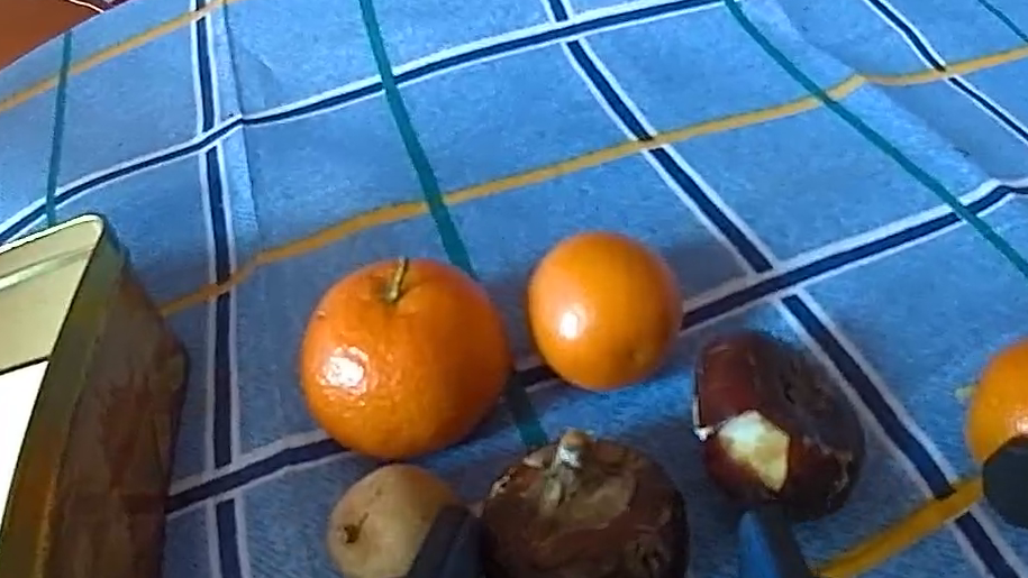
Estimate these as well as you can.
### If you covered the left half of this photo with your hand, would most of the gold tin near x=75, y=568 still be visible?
no

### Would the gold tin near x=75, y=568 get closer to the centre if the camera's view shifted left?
yes

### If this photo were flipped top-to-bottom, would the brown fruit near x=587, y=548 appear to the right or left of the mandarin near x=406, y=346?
right

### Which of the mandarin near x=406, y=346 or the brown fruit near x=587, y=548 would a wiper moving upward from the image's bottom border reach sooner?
the brown fruit

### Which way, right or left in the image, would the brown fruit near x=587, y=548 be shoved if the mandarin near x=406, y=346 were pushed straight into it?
right

